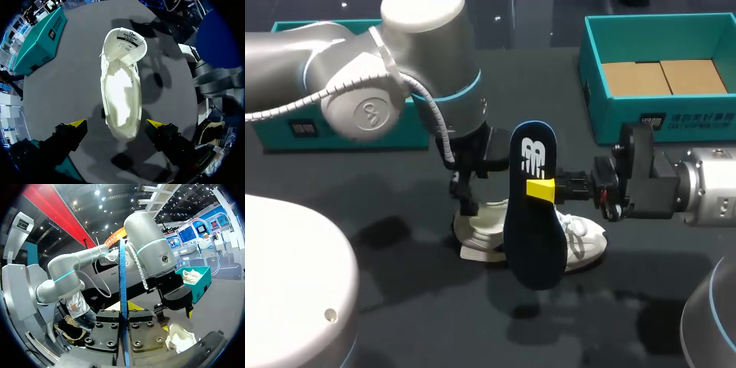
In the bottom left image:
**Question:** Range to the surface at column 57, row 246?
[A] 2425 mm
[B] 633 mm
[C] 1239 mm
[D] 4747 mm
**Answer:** [D]

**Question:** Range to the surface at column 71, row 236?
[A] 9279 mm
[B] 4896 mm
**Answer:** [B]

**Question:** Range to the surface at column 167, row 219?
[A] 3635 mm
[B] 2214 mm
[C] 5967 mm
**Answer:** [C]

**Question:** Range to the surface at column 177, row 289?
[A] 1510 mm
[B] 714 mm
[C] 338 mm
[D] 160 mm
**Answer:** [D]

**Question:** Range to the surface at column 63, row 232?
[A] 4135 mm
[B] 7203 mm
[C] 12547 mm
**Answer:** [A]

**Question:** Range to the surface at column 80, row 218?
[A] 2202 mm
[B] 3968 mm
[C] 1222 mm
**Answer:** [B]

